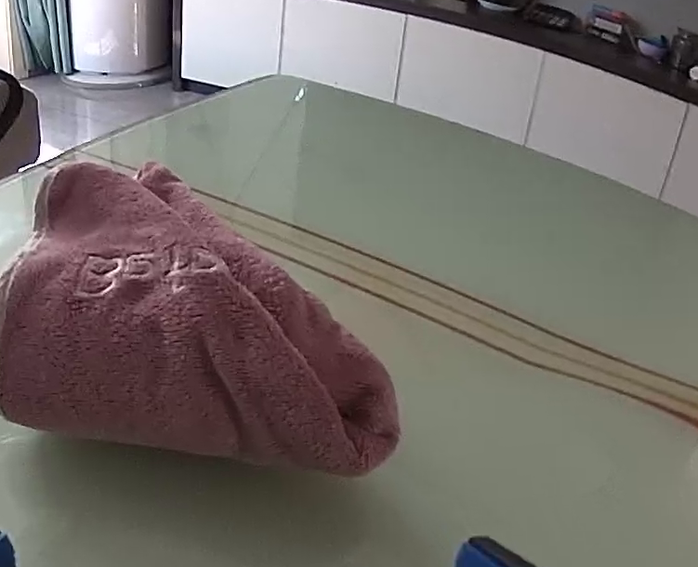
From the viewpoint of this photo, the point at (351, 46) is 186 cm away.
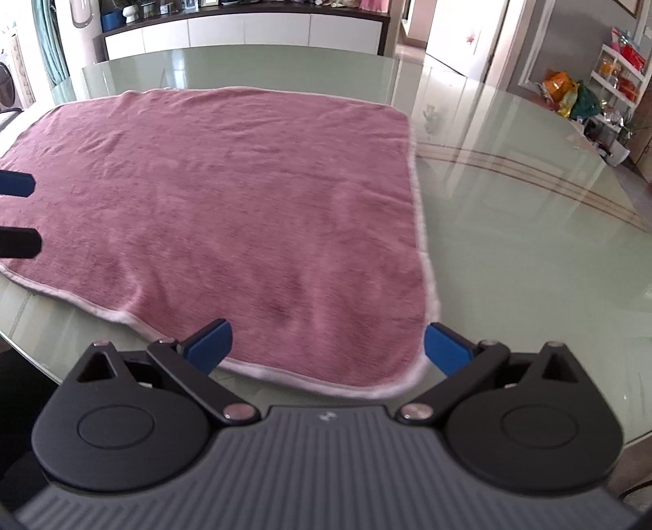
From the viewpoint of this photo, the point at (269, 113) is 33 cm away.
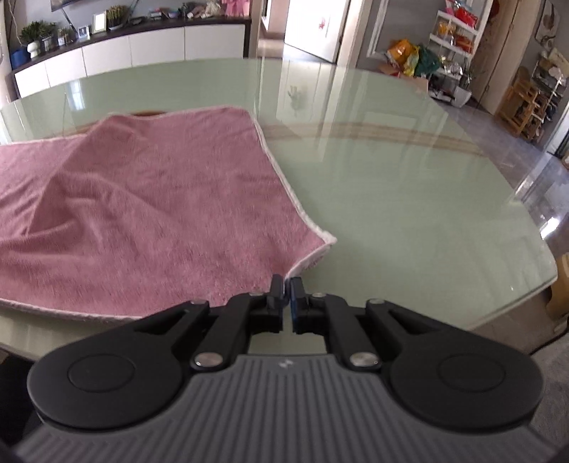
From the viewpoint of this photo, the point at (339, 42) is 193 cm away.
